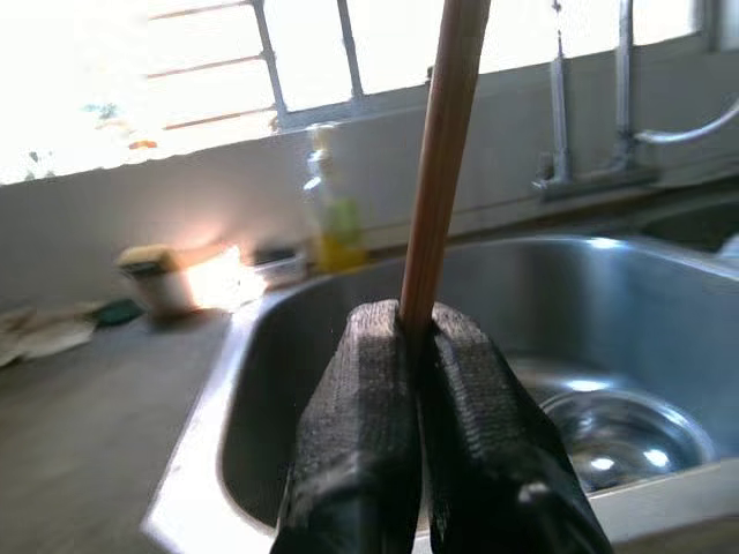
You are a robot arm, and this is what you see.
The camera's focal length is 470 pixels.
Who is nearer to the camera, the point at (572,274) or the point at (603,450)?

The point at (603,450).

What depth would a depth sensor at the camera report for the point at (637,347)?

The camera is 53.6 centimetres from the point at (637,347).

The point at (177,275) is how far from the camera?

It's about 55.2 centimetres away.

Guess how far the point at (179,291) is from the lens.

Somewhere near 56.3 centimetres.

